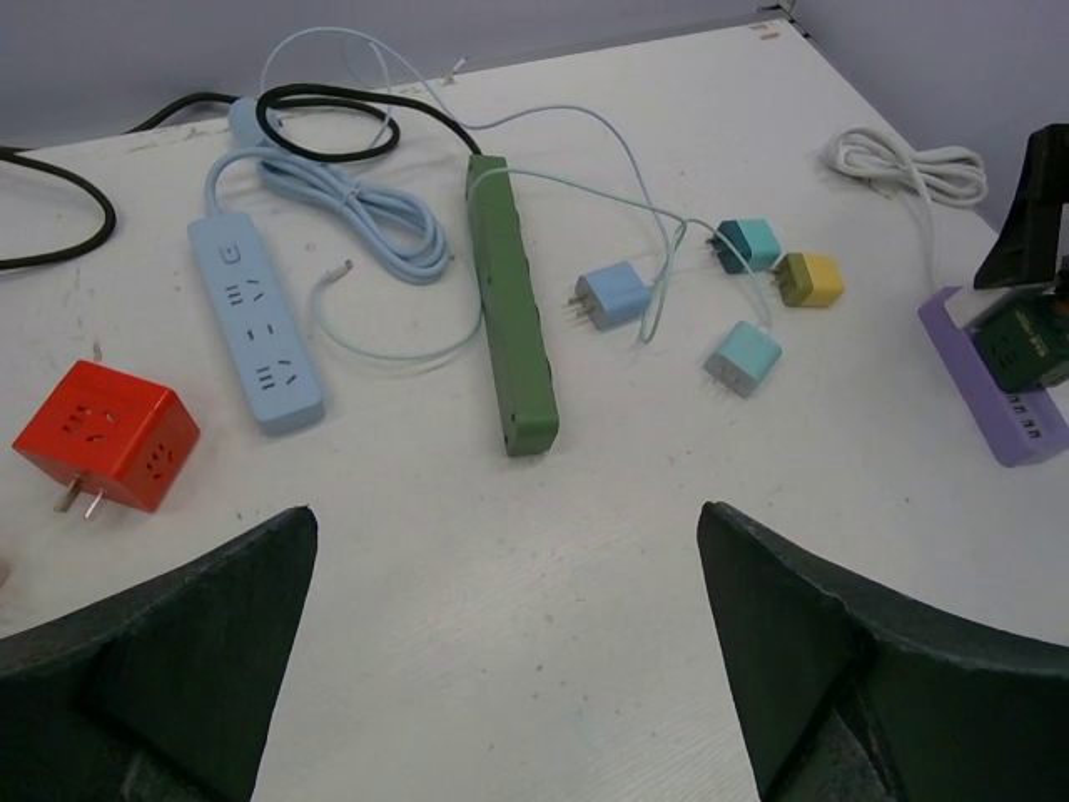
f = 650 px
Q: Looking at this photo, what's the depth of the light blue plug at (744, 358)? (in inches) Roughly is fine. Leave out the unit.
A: 19
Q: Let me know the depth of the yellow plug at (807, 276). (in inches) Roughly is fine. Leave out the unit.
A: 21
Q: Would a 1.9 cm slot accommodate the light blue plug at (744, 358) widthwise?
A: nope
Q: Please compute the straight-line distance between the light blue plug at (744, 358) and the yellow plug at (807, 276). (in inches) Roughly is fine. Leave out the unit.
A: 4
